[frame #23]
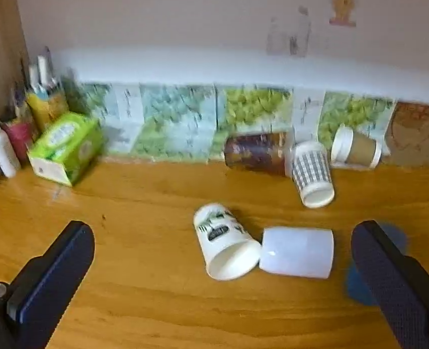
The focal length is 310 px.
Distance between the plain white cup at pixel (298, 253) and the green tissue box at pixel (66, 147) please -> 39.3 centimetres
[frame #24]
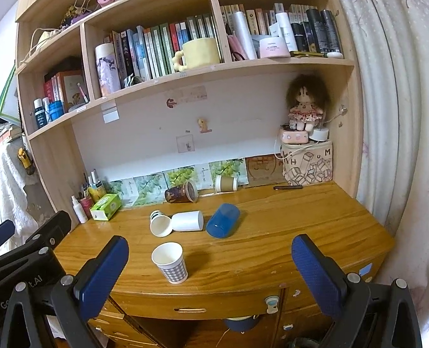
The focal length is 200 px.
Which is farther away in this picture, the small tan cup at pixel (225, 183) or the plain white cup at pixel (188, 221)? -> the small tan cup
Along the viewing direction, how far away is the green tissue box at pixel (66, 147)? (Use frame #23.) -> 47.5 centimetres
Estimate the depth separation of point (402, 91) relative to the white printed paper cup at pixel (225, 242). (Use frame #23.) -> 15.7 centimetres
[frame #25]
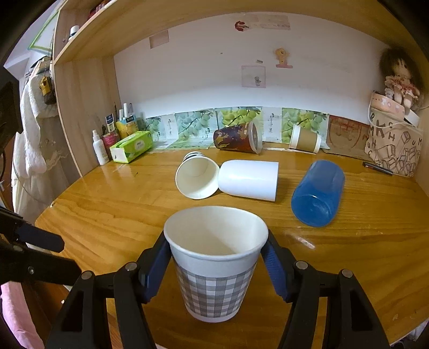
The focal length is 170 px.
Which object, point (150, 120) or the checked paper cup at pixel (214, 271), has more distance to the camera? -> point (150, 120)
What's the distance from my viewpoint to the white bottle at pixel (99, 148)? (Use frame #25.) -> 45.9 centimetres
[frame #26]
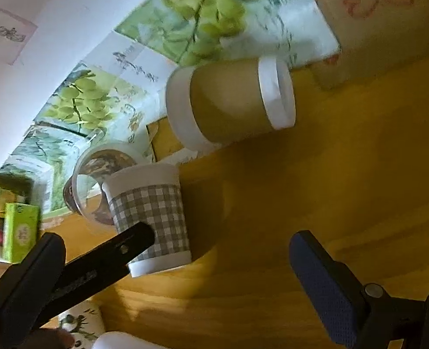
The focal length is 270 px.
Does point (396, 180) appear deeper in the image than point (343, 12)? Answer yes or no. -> no
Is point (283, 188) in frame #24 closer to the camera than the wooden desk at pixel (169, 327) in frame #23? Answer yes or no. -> no
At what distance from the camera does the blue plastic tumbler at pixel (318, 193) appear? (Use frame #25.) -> 17.0 centimetres
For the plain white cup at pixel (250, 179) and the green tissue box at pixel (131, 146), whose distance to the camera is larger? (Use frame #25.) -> the green tissue box
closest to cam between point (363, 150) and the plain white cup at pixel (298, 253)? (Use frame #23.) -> the plain white cup at pixel (298, 253)
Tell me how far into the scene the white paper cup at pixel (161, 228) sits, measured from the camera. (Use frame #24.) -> 58.0 centimetres
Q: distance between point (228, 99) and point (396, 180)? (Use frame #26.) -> 12.3 centimetres
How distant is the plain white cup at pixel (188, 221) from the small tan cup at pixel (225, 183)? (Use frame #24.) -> 24.5 centimetres
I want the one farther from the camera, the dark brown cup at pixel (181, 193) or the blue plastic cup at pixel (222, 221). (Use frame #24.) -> the dark brown cup
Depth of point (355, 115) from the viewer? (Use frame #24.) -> 46.5 centimetres
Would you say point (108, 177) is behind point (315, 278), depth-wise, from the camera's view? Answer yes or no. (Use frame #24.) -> yes
